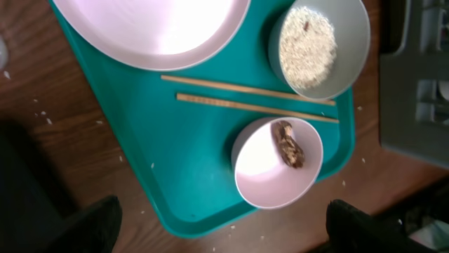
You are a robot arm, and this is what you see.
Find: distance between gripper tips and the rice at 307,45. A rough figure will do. About 10 in.
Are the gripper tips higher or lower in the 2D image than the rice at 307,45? Lower.
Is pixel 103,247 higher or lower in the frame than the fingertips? Lower.
